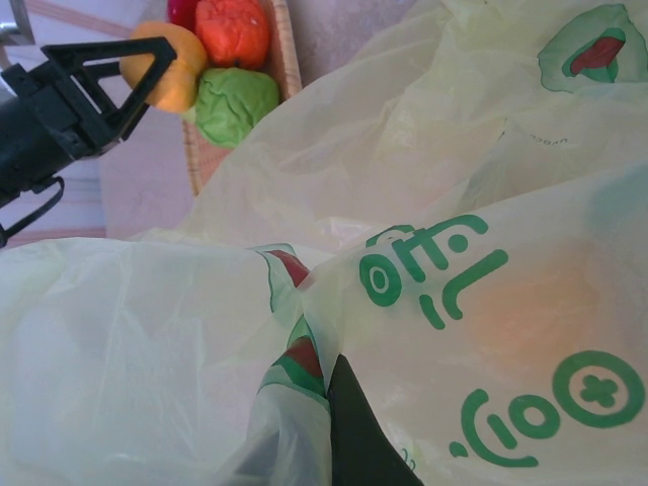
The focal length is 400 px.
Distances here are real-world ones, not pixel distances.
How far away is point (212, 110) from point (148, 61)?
54 mm

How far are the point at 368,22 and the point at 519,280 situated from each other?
0.214m

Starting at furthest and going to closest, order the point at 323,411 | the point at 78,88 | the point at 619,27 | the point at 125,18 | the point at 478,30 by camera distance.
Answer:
the point at 125,18 → the point at 78,88 → the point at 478,30 → the point at 619,27 → the point at 323,411

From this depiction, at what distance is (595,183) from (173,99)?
284 mm

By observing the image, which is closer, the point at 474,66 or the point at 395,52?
the point at 474,66

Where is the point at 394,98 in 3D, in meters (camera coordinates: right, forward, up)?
(0.050, 0.274, 0.098)

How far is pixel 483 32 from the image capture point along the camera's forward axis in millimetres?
231

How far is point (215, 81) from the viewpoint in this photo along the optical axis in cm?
30.8

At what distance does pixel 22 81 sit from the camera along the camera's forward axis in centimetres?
25.0

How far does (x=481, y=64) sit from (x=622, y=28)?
6.7 cm

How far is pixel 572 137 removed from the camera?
0.674ft

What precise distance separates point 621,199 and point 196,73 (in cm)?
29.1

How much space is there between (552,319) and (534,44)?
0.148 m

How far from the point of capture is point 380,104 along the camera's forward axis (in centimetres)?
27.9

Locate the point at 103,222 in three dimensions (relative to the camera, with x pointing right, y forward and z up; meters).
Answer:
(-0.440, 0.801, 0.037)

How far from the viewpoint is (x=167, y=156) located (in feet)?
1.799

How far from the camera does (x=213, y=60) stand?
1.060 feet

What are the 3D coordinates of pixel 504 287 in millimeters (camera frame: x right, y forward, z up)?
(84, 182, -21)

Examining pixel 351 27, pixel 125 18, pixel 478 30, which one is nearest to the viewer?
pixel 478 30

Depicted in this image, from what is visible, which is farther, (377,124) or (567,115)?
(377,124)

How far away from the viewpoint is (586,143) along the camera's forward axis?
202 mm

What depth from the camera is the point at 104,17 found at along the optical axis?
57.8 centimetres

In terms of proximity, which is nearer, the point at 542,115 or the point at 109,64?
the point at 542,115
